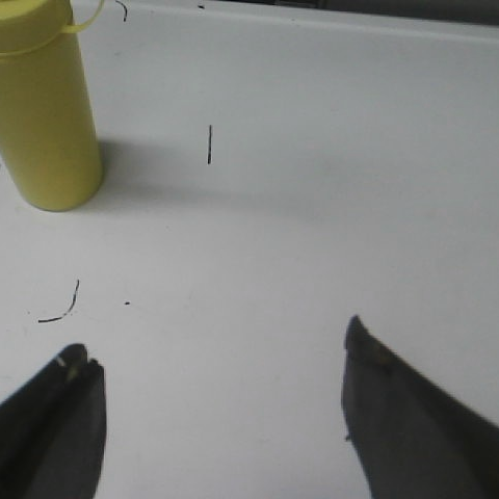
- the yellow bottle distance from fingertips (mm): 192
